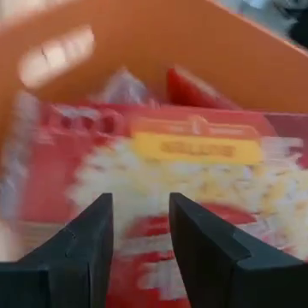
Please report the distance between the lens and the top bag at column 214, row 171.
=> About 13.2 centimeters
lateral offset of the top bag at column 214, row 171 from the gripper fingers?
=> Right by 3.5 centimeters
